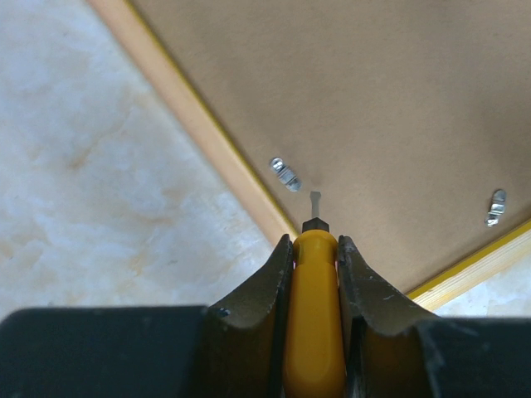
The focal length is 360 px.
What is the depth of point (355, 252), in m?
0.129
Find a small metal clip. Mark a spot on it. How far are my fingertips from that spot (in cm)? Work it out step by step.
Where the fingertips would meet: at (318, 245), depth ≈ 14.9 cm
Small metal clip: at (497, 209), depth ≈ 21.9 cm
Forward = object depth - fingertip depth = 21.9 - 14.9 = 7.0 cm
Right of the fingertips ≈ 11.0 cm
Down from the fingertips ≈ -1.3 cm
Straight-line distance = √(forward² + right² + down²) = √(7.0² + 11.0² + (-1.3)²) = 13.1 cm
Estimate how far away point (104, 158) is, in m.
0.213
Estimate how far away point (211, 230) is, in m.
0.227
